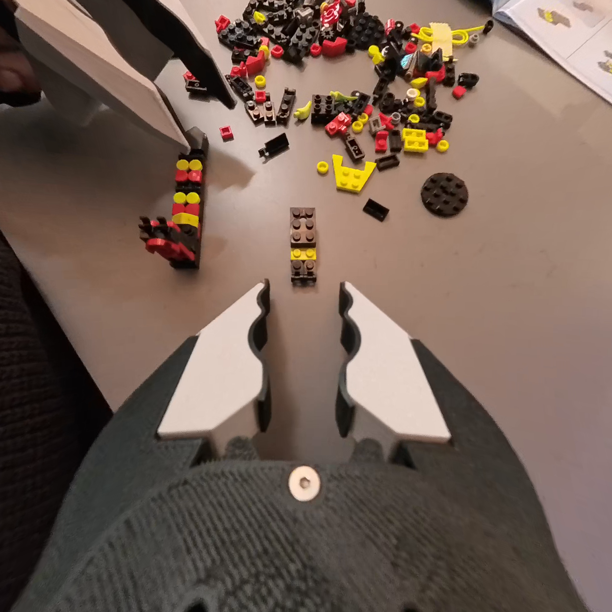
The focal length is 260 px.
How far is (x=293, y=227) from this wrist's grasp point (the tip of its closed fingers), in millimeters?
39

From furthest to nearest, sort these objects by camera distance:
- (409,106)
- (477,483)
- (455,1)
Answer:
(455,1), (409,106), (477,483)

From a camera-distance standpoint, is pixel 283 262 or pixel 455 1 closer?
pixel 283 262

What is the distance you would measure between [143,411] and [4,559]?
0.117 metres

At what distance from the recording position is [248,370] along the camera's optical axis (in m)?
0.079

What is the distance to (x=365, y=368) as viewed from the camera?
8.0 centimetres

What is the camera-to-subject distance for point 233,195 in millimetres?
176

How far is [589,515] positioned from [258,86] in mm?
344

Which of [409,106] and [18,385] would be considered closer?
[18,385]

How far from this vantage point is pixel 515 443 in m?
0.148

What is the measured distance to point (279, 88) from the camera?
19.5 cm

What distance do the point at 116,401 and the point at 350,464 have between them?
0.153m

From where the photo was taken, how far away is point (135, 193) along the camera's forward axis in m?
0.175

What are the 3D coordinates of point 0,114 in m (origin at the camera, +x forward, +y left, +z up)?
(0.183, 0.218, 0.137)

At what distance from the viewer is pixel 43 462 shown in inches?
4.74

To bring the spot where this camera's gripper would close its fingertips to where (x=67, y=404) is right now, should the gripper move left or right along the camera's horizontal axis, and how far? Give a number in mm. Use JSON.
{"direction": "left", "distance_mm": 128}

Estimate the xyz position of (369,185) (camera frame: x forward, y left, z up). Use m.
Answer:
(0.181, -0.045, 0.085)

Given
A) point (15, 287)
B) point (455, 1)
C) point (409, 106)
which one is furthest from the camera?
point (455, 1)

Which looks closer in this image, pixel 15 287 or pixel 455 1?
pixel 15 287

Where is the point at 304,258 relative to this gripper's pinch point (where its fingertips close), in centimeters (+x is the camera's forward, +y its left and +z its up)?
(0.8, 0.1, 1.5)

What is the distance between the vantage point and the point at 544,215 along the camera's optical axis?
0.179 metres

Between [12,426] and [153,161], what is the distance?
0.170 m

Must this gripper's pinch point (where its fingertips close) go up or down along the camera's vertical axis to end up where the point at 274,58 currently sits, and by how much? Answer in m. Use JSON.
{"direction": "up", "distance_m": 0.179}

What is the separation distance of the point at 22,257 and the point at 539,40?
0.415m

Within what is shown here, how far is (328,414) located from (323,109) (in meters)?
0.206

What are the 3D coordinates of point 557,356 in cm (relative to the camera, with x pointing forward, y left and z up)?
(15.9, -15.5, -3.1)

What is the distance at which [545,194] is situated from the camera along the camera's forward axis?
18.2 centimetres
